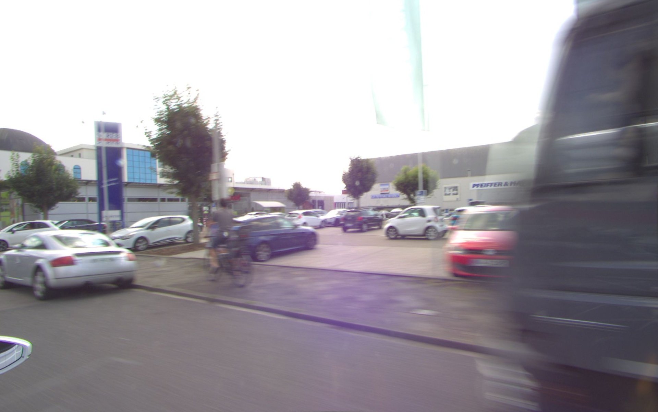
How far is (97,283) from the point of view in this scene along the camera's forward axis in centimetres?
695

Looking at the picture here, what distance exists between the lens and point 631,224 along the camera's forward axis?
143 cm

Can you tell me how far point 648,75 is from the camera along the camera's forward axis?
1301mm

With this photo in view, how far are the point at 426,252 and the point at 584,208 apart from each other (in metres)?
9.88

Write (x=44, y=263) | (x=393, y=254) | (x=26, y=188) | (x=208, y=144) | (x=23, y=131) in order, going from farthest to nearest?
(x=23, y=131) > (x=26, y=188) > (x=208, y=144) > (x=393, y=254) > (x=44, y=263)

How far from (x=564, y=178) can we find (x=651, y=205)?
0.32 metres

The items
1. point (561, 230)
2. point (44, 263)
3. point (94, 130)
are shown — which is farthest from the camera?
point (94, 130)

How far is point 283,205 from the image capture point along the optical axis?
164 feet

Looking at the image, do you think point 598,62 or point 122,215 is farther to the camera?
point 122,215

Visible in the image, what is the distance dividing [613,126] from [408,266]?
20.0 feet

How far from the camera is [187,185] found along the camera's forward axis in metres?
15.2

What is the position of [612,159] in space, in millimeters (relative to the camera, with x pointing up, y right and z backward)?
(290, 1628, -1932)

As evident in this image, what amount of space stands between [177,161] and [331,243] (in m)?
7.48

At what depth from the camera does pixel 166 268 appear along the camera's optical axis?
9.68 m

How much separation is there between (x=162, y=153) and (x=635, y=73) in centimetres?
1569

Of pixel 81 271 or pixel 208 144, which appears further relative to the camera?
pixel 208 144

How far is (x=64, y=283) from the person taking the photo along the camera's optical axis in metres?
6.56

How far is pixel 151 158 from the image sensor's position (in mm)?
14474

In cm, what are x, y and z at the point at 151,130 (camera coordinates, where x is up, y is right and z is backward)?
(356, -806, -1525)

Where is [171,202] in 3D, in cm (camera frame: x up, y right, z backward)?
(113, -1963, -4189)

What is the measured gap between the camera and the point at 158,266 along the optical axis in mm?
10246

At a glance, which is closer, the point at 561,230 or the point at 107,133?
the point at 561,230

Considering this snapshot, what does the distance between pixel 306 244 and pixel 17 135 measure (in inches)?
2882
